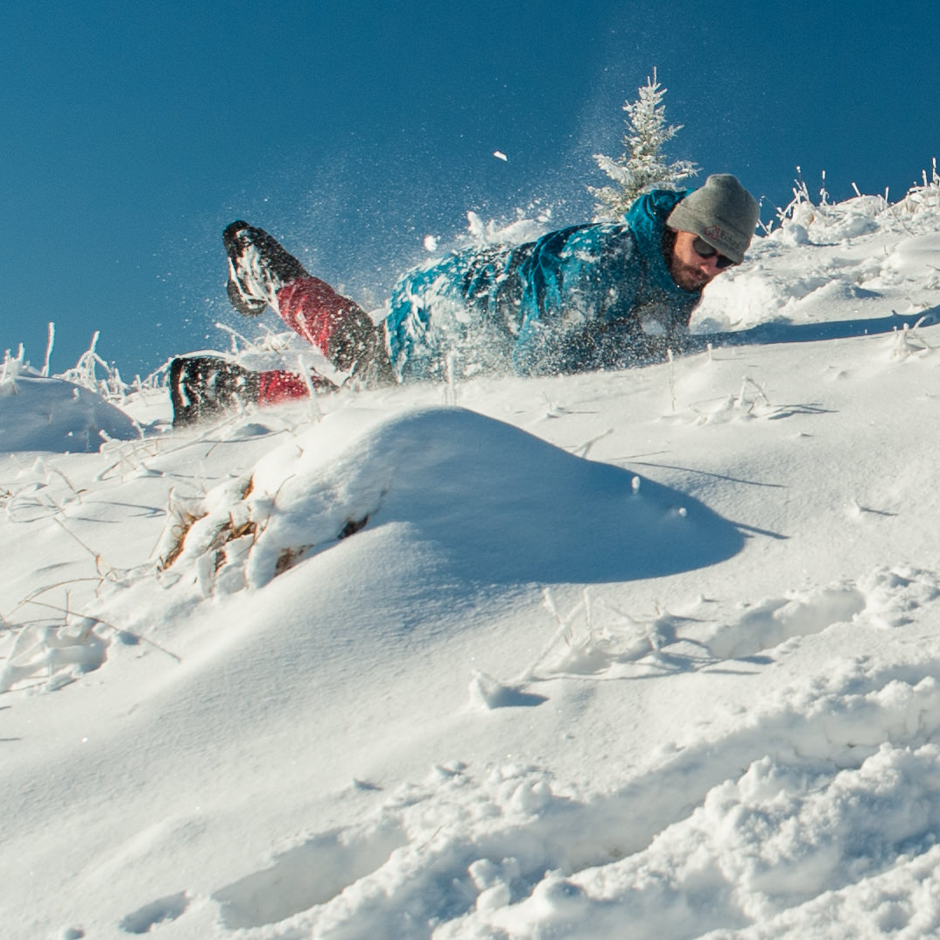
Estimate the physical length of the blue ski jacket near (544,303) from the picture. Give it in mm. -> 734 mm
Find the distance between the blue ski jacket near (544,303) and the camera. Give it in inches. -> 102.4 in
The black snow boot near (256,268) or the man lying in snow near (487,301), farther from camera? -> the black snow boot
